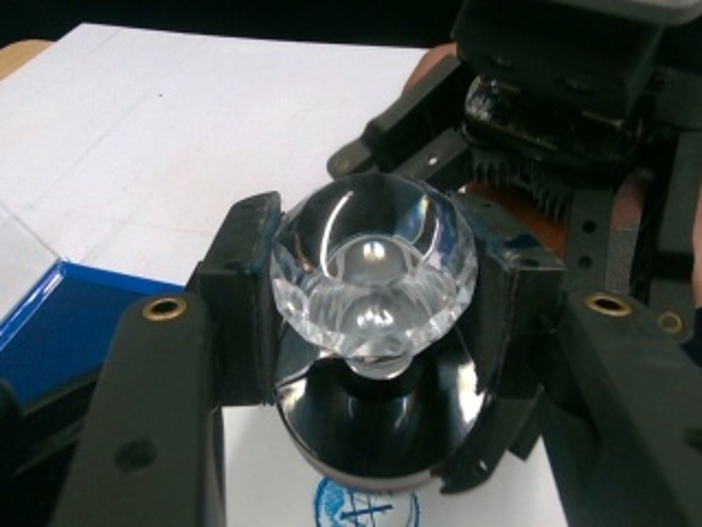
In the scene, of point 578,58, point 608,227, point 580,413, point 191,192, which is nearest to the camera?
point 580,413

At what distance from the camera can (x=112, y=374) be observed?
0.061 meters

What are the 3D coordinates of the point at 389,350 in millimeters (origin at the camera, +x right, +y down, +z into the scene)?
(6, 15, 80)

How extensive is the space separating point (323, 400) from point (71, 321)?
0.181m

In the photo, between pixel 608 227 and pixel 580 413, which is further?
pixel 608 227

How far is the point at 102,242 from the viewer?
0.934ft

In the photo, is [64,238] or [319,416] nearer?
[319,416]

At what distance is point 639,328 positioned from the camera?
0.070 metres

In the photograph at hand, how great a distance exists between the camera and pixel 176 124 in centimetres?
37.4

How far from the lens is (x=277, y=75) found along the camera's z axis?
42.2 centimetres

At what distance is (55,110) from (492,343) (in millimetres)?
433

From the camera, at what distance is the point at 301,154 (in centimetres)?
34.4

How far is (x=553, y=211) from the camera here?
0.144 meters

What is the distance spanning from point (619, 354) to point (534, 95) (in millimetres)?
90

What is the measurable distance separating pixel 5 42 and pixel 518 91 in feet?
4.471

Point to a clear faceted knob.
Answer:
(374,264)

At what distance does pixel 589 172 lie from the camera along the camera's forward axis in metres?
0.131

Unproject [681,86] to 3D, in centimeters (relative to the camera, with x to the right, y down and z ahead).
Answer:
(8.7, -4.7, 12.7)
